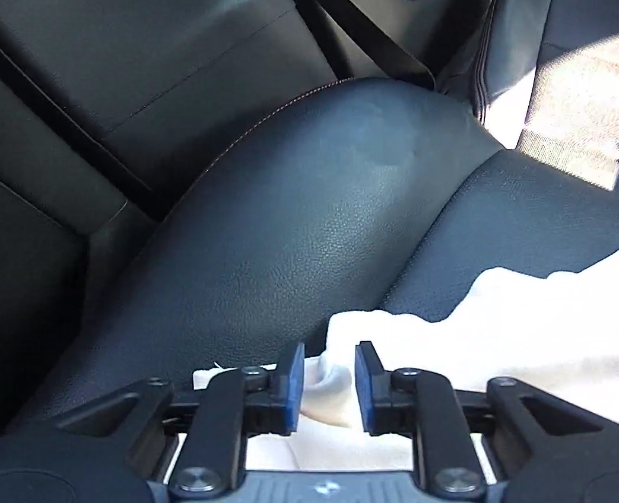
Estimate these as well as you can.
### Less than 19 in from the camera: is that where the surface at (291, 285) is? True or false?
True

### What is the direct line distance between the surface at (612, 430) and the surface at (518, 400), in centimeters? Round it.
Approximately 2 cm

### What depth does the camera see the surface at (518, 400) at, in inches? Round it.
Approximately 3 in

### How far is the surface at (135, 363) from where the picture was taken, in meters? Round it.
Approximately 0.18 m

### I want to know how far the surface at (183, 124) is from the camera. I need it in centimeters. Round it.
Approximately 31 cm

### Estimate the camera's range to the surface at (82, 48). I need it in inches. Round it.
Approximately 9 in

